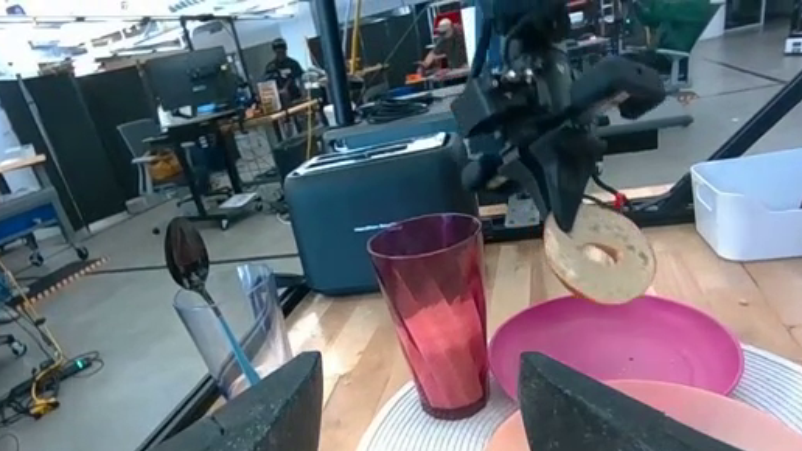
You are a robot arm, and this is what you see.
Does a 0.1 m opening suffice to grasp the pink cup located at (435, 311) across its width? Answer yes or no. Yes
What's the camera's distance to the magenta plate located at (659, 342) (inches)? About 17.5 in
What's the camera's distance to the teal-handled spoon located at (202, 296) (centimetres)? About 41.6 cm
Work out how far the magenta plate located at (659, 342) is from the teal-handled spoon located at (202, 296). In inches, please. About 15.7 in
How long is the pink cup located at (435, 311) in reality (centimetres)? About 17.0 cm
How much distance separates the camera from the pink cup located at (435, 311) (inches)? About 14.9 in
